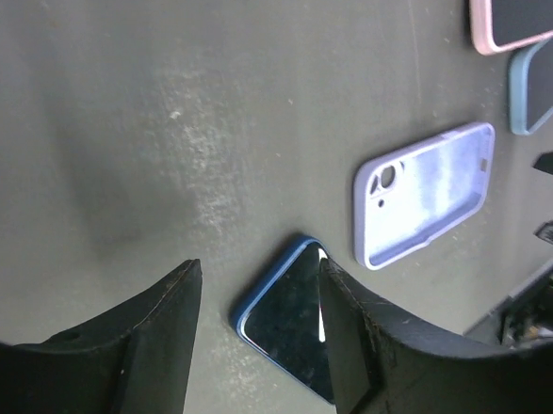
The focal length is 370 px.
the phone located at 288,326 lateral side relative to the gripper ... Right.
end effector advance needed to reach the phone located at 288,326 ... 1.3 centimetres.
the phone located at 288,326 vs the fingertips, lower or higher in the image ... Lower.
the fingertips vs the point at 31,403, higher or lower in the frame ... Higher.
